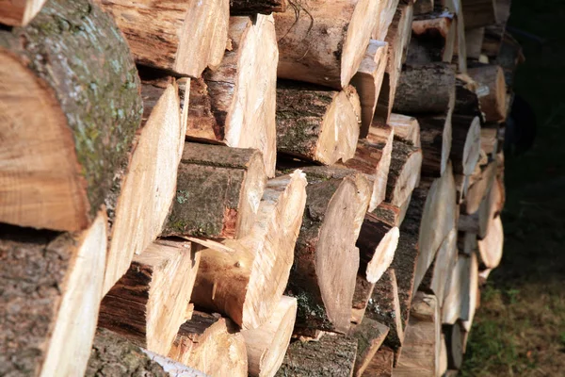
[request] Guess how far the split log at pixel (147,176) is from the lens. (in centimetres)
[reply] 108.0
